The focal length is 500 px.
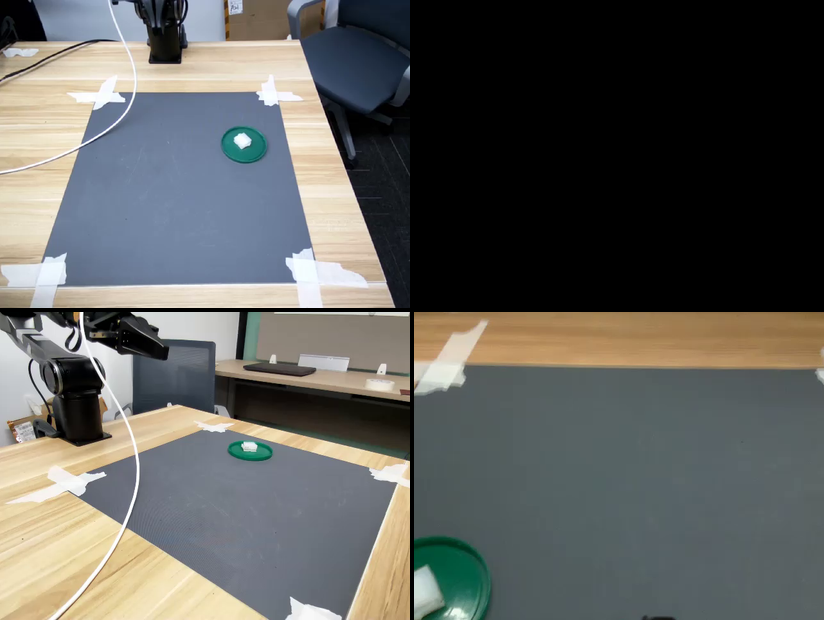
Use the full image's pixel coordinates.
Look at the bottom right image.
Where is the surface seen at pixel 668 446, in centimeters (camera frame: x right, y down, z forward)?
(3.8, -1.5, 39.2)

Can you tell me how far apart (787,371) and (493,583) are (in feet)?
1.008

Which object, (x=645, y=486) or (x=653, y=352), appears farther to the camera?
(x=653, y=352)

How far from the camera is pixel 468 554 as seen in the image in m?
0.327

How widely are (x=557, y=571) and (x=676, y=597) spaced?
7.6 centimetres

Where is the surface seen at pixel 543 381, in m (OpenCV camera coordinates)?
(-0.069, -0.077, 0.459)

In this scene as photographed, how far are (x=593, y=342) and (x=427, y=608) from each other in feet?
0.995

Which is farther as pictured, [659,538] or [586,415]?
[586,415]

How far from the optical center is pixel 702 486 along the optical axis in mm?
361

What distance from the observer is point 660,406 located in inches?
16.73

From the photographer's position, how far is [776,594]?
300mm

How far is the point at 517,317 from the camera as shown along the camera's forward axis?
0.539 m

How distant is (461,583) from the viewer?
1.024 ft

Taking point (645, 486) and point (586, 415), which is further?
point (586, 415)

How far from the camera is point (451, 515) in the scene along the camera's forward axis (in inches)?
14.02

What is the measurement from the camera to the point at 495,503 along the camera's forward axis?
36.1 centimetres

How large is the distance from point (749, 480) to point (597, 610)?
14.5cm
